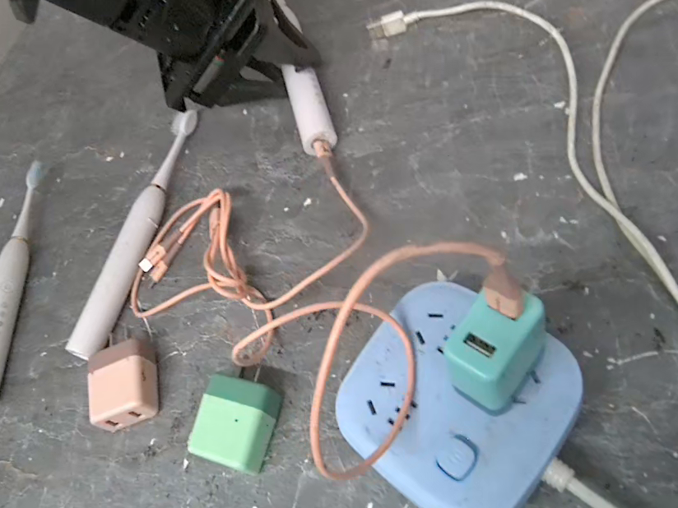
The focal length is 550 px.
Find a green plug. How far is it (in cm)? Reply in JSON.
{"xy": [236, 422], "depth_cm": 30.6}
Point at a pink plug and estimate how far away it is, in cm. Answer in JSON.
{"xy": [123, 382], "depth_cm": 34.7}
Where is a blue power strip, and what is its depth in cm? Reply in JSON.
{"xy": [464, 473], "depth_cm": 24.5}
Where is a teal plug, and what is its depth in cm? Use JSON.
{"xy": [492, 344], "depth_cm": 22.0}
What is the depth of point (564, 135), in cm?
33.5
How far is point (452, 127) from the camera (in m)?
0.370
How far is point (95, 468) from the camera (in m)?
0.362
